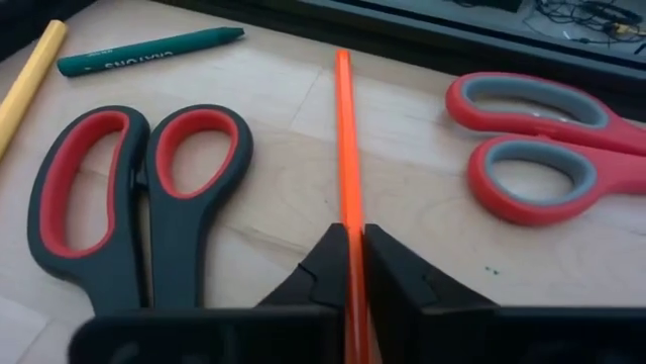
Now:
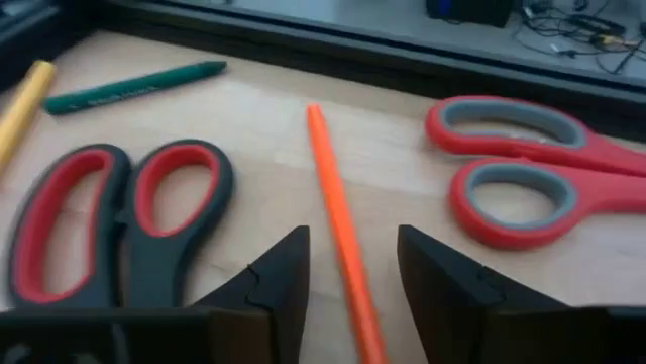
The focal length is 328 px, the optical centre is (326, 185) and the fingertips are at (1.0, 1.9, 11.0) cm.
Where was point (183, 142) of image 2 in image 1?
[202, 106]
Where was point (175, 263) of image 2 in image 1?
[197, 226]
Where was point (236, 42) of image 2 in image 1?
[254, 9]
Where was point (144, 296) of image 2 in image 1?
[167, 257]
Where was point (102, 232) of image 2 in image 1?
[122, 192]
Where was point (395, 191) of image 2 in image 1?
[412, 165]
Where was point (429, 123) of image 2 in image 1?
[450, 98]
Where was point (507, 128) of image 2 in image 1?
[528, 107]
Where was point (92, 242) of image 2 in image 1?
[112, 202]
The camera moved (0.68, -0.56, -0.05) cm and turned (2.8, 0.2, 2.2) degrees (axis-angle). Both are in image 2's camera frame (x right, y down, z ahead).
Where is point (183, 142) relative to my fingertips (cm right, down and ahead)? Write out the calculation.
Match in image 1: (202, 106)
Lens distortion: small
Without the rotation = (202, 106) rotated by (-2.8, -0.2, -2.2) degrees = (199, 127)
Disparity in x = 199 - 183 = 16 px
Pixels from centre = 199 - 326 = -127 px
Depth = (focal length * move right - pixels from centre * move ahead) / disparity = (328 * 0.68 - (-127) * (-0.05)) / 16 = (223.04 - 6.35) / 16 = 216.69 / 16 = 13.5 cm
Right of the camera = (x - centre x) * depth / focal length = (183 - 326) * 13.5 / 328 = -5.9 cm
Down from the camera = (y - centre y) * depth / focal length = (142 - 185) * 13.5 / 328 = -1.8 cm
From the fingertips = (right, down, depth) - fingertips = (-5.9, -1.8, 13.5) - (1.0, 1.9, 11.0) = (-6.9, -3.7, 2.5) cm
Between the fingers? no
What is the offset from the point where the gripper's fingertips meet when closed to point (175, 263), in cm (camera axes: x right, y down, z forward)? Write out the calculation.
Match in image 1: (197, 226)
Lens distortion: small
Without the rotation = (197, 226) rotated by (-2.8, -0.2, -2.2) degrees = (197, 247)
Disparity in x = 197 - 175 = 22 px
Pixels from centre = 197 - 326 = -129 px
Depth = (focal length * move right - pixels from centre * move ahead) / disparity = (328 * 0.68 - (-129) * (-0.05)) / 22 = (223.04 - 6.45) / 22 = 216.59 / 22 = 9.8 cm
Right of the camera = (x - centre x) * depth / focal length = (175 - 326) * 9.8 / 328 = -4.5 cm
Down from the camera = (y - centre y) * depth / focal length = (263 - 185) * 9.8 / 328 = 2.3 cm
From the fingertips = (right, down, depth) - fingertips = (-4.5, 2.3, 9.8) - (1.0, 1.9, 11.0) = (-5.5, 0.4, -1.2) cm
Between the fingers? no
